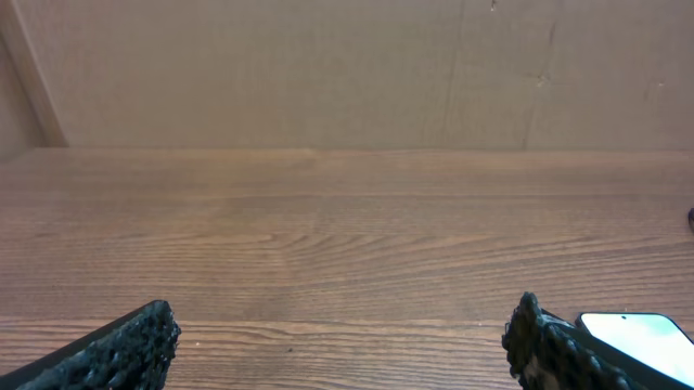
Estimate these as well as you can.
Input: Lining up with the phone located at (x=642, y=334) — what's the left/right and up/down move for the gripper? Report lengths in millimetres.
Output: right: 235 millimetres, down: 149 millimetres
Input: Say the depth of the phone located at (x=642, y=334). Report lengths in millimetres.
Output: about 277 millimetres
